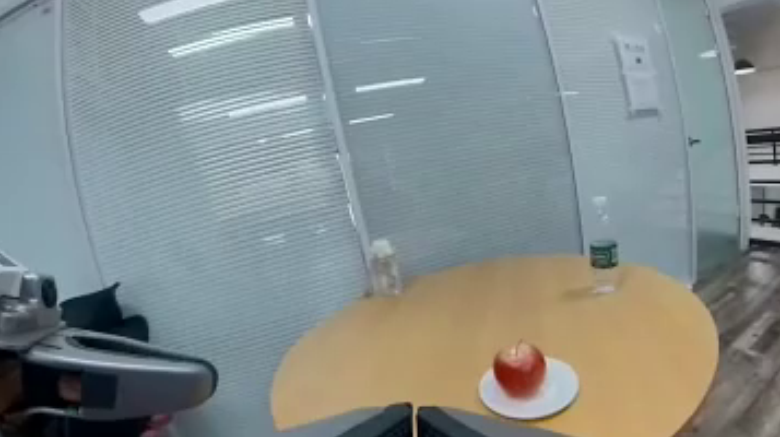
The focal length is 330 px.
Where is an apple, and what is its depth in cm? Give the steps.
Pixel: (523, 363)
Edges: (520, 341), (520, 396)
Apparent size = 396 - 341 = 55 px
Real size ~ 7.8 cm
Depth = focal length * real size / apparent size = 330 * 7.8 / 55 = 46.8 cm
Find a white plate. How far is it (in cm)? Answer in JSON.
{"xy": [556, 394], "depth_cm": 42.9}
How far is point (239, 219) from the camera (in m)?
1.118
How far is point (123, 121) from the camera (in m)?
0.945
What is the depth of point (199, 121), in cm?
103.7
